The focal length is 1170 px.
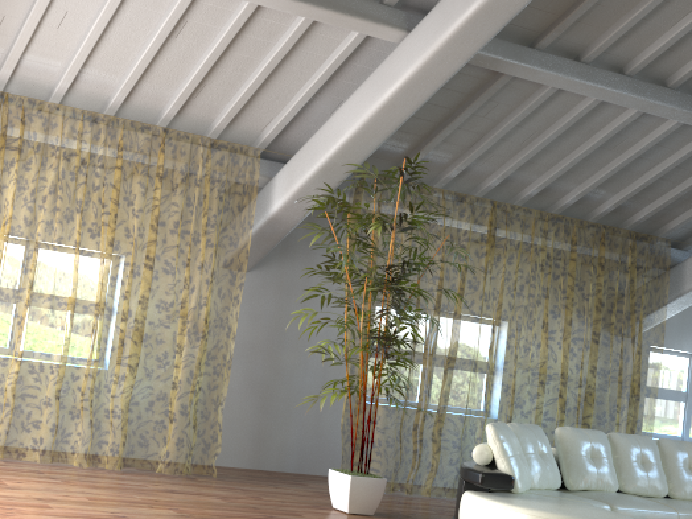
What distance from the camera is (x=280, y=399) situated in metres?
10.2

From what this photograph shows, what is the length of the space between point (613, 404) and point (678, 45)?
25.8ft

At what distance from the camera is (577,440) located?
8.24 metres

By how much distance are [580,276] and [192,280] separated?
503cm

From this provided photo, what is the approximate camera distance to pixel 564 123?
9.43 m

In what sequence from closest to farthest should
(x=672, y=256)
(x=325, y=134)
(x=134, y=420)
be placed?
(x=325, y=134) → (x=672, y=256) → (x=134, y=420)

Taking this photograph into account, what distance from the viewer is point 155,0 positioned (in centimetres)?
763

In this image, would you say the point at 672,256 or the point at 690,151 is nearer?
the point at 690,151

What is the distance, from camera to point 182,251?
14.1m

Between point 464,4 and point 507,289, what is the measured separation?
7.98 metres

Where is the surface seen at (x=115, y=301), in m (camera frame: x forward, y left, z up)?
(14.05, 2.79, -0.52)

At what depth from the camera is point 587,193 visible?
10.5 metres

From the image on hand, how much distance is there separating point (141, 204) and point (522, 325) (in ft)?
15.5

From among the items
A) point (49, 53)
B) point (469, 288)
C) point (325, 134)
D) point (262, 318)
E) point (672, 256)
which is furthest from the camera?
point (469, 288)

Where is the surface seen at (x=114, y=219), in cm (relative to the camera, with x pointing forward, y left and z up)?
(2029, 407, 69)

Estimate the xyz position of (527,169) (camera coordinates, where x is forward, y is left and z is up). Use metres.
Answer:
(10.13, -1.53, 0.77)

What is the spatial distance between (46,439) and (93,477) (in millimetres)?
6024

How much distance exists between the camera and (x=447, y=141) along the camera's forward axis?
960cm

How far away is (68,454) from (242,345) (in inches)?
182

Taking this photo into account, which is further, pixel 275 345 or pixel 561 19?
pixel 275 345

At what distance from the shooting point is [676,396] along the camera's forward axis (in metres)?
12.7

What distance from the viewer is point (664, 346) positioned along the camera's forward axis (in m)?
12.4

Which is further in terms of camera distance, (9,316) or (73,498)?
(9,316)
